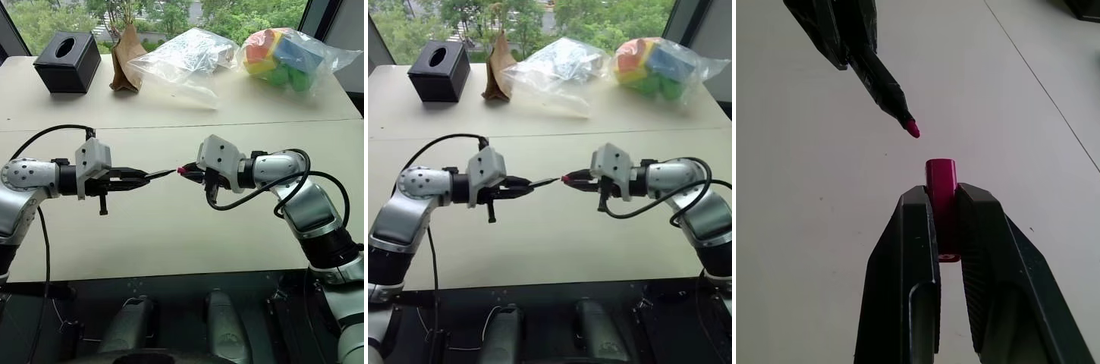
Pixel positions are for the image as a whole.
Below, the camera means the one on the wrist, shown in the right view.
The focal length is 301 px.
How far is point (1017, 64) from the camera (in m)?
0.347
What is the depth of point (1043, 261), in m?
0.065
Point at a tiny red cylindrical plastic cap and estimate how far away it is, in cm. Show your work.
Pixel: (941, 182)
Edge pixels: (940, 158), (946, 262)
Apparent size = sqrt((946 - 940)^2 + (262 - 158)^2) = 104 px
True size: about 3.4 cm
Distance = focal length * true size / apparent size = 301 * 3.4 / 104 = 9.8 cm
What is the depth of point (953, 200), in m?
0.093
